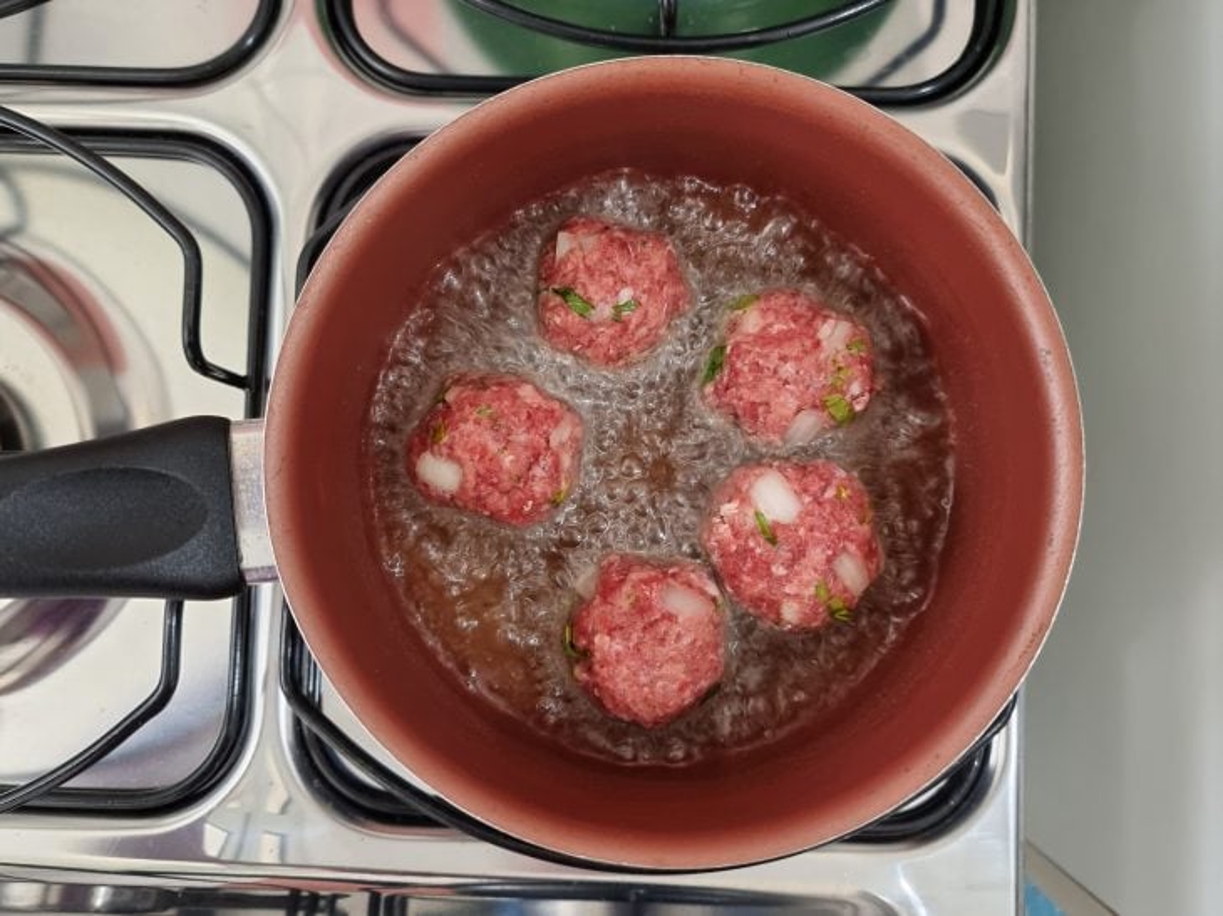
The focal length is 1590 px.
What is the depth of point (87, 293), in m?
0.419
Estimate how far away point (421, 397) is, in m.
0.398
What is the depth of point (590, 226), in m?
0.387
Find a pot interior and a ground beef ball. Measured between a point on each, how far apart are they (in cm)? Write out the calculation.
Pot interior: pixel (970, 360), depth ≈ 37.4 cm
Ground beef ball: pixel (793, 541), depth ≈ 38.0 cm
Offset in the image plane ≈ 5.9 cm
Depth offset = 38.0 - 37.4 = 0.6 cm
Straight-line distance = √(offset in the image plane² + depth offset²) = √(5.9² + 0.6²) = 5.9 cm
